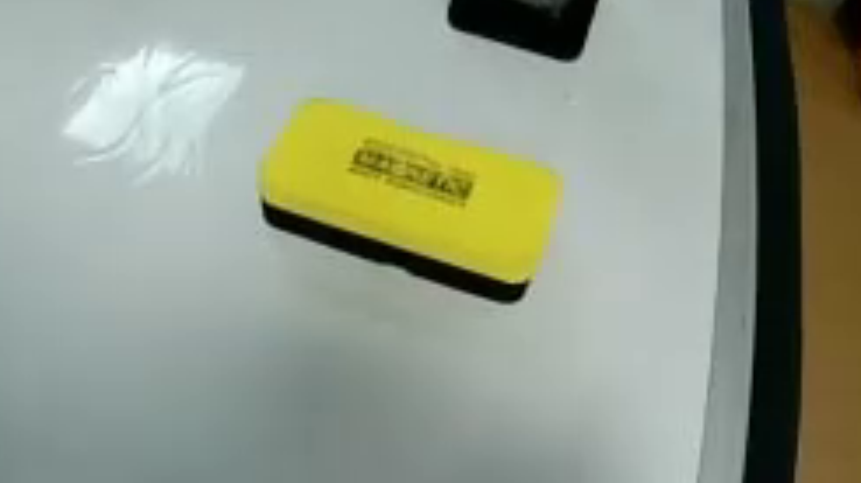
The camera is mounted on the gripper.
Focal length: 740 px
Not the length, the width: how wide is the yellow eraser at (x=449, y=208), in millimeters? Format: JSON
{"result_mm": 52}
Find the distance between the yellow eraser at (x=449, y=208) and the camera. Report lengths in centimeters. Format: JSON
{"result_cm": 27.1}
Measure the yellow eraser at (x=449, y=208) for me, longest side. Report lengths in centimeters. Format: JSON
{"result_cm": 11.0}
